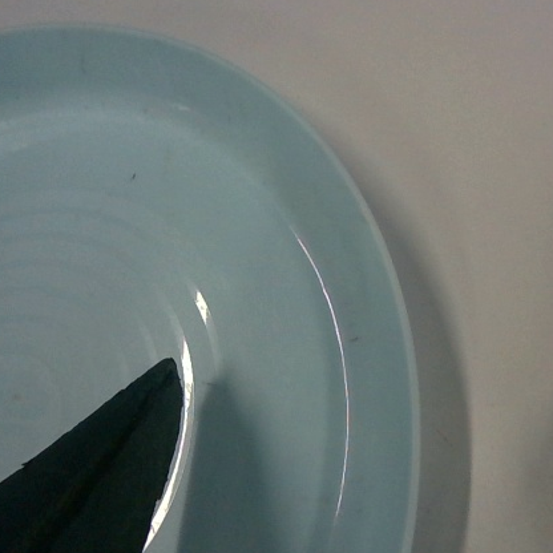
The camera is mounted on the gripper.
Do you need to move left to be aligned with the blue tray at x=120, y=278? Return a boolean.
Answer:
true
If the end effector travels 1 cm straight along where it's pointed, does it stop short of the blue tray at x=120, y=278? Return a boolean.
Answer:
true
